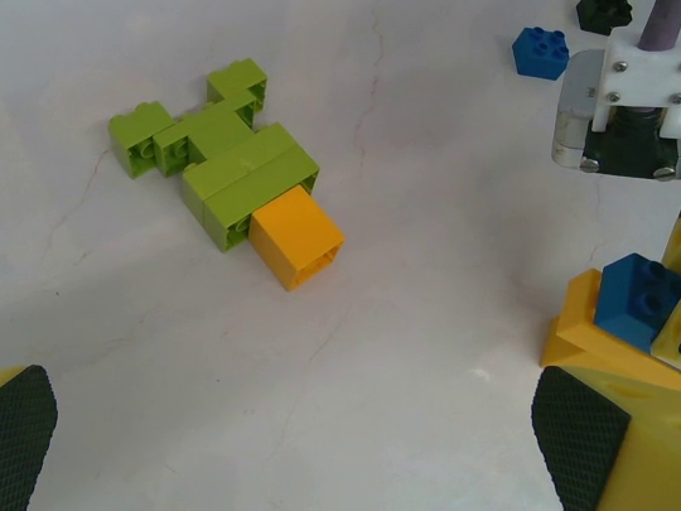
[request] In this wrist-cam shot, is the loose blue brick at pixel (540,49) on the left or the right side of the fingers?
Options: left | right
[reply] right
[request] I need the approach-axis distance from the fingertips to the loose blue brick at pixel (540,49).
Options: 0.314 m | 0.223 m
[reply] 0.314 m
[request] how far forward along the gripper's pointing direction is the black brick at pixel (603,9) relative to the finger tips
Options: 0.359 m | 0.250 m | 0.517 m
[reply] 0.359 m
[request] From the wrist camera's point of view, how high or low is the loose blue brick at pixel (540,49) relative to the gripper's aim?
[reply] up 0.019 m
[request] How far to the side of the end effector does the black brick at pixel (603,9) lie?
Options: left 0.252 m | right 0.252 m
[reply] right 0.252 m
[request] How should the TCP move vertically in its camera image, up or down, to point straight at the black brick at pixel (603,9)?
Options: down | up
[reply] up
